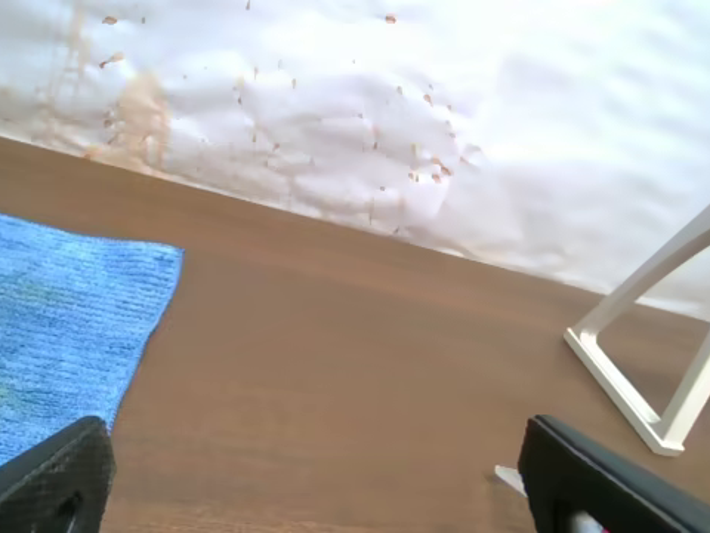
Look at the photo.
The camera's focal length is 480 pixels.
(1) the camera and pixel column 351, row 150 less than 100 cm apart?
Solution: Yes
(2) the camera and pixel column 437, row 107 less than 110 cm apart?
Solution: Yes
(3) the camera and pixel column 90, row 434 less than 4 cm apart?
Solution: No
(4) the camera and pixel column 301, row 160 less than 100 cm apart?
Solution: Yes
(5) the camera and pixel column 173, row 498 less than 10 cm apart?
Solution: No
